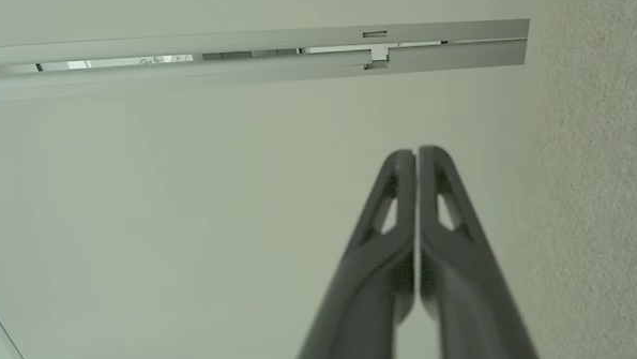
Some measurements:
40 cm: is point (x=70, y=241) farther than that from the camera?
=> Yes.
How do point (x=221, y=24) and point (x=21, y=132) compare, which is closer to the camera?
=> Point (x=221, y=24).
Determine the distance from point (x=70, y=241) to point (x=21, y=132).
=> Around 22.6 cm.
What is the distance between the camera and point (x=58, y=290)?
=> Around 108.4 cm.
